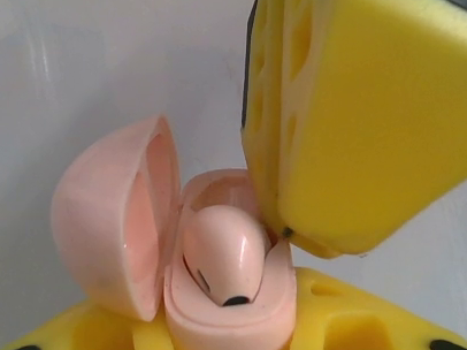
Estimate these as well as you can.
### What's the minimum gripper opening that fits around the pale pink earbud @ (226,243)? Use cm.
About 1.3 centimeters, judging by the image.

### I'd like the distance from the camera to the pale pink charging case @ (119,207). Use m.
Roughly 0.062 meters from the viewpoint.

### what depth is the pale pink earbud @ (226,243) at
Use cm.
It's about 6.6 centimeters away.

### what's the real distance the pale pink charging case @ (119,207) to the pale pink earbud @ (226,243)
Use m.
Straight line: 0.016 meters.

